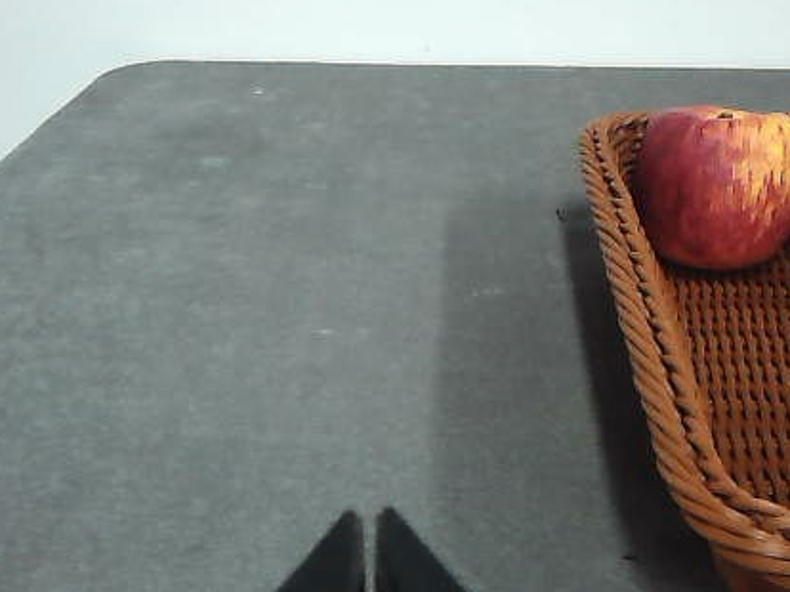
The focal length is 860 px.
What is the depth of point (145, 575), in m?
0.261
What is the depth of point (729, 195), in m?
0.357
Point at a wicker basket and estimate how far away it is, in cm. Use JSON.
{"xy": [748, 359], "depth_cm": 33.8}
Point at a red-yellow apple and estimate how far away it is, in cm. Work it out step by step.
Position in the image: (720, 169)
Edges: (717, 107), (717, 268)
Span in pixels = 268 - 107 = 161 px
True span: about 6.8 cm
Distance from the camera = focal length * true span / span in pixels = 860 * 6.8 / 161 = 36.3 cm
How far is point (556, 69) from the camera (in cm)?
68.6
